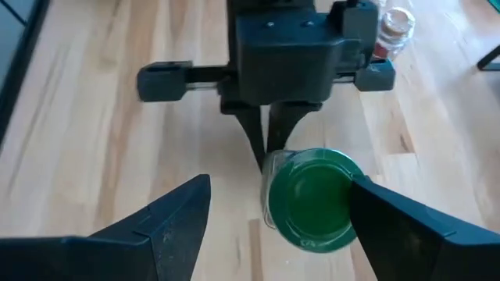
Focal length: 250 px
Q1. Edge to edge, how wide is the green lid located at <308, 202>?
A1. 3.2 centimetres.

Q2. Could you estimate how far the spice jar located at <396, 26> is from the camera?
A2. 24.3 centimetres.

Q3. What's the distance to the green lid located at <308, 202> from the camera position?
A3. 10.0 centimetres.

